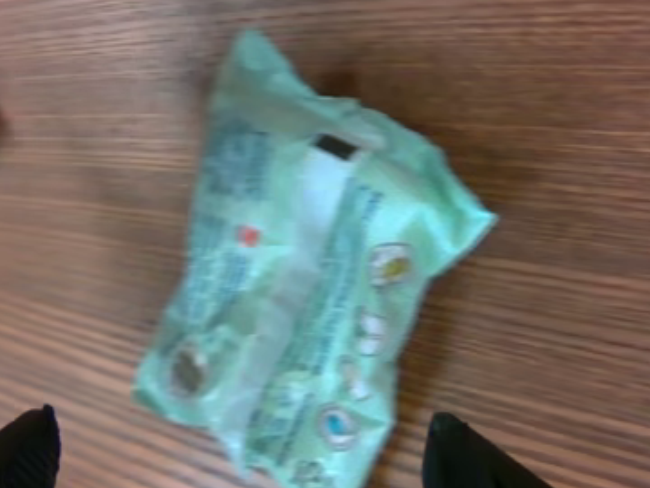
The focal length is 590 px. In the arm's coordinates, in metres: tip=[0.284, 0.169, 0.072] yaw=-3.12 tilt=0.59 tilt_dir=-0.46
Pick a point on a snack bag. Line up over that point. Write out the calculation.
Snack bag: pixel (336, 217)
Going straight down, the gripper lands at: (357, 337)
Offset right in the picture ≈ -0.004 m
Offset up in the picture ≈ 0.029 m
Picture right, in the arm's axes = (cos(yaw), sin(yaw)) = (cos(-3.12), sin(-3.12)) = (-1.000, -0.022)
Picture up, in the arm's axes = (-sin(yaw), cos(yaw)) = (0.022, -1.000)
Move = offset right × picture right + offset up × picture up = -0.004 × (-1.000, -0.022) + 0.029 × (0.022, -1.000) = (0.005, -0.029) m
Target = tip + move = (0.284, 0.169) + (0.005, -0.029) = (0.289, 0.140) m
Distance to move = √(0.005² + (-0.029)²) = 0.029 m
Lined up to begin with (within 0.02 m)? 0.029 ≥ 0.02, so no
